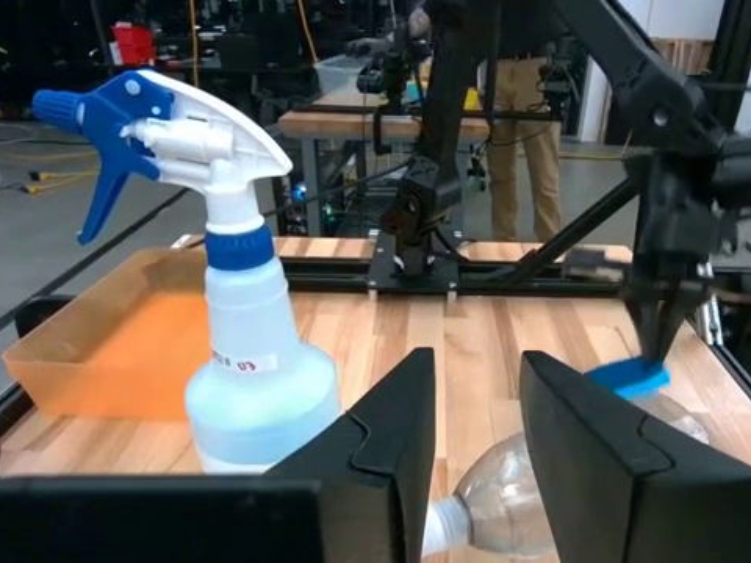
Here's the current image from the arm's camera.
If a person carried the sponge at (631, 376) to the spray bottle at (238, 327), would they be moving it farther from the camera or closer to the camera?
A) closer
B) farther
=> A) closer
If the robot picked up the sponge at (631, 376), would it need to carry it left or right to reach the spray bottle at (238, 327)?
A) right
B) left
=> B) left
